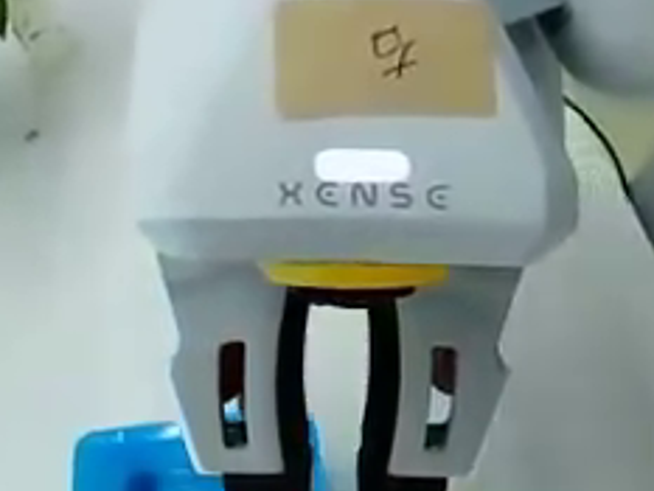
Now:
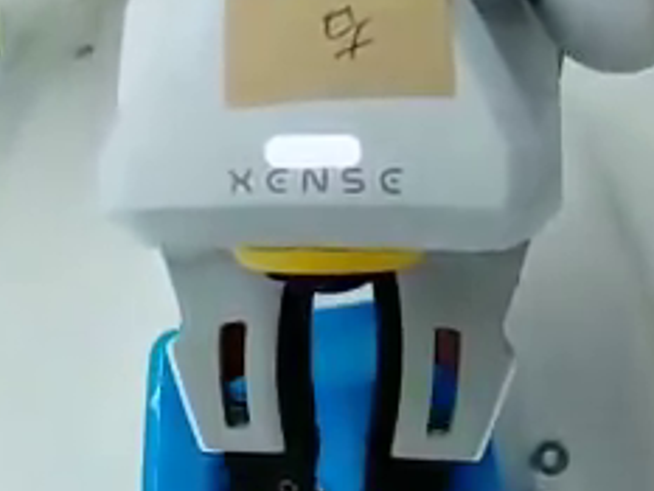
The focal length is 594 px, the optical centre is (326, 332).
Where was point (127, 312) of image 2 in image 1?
[65, 398]
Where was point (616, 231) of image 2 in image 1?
hidden
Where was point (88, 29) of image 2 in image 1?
[34, 113]
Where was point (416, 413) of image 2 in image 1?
moved
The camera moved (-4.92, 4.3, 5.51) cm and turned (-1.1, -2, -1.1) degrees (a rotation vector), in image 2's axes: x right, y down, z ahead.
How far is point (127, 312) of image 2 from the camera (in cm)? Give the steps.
Same point in image 1: (65, 398)
Lens distortion: too large to triangulate
Depth ≈ 30.2 cm
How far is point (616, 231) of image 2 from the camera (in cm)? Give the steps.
Same point in image 1: hidden, so can't triangulate
Depth ≈ 28.1 cm
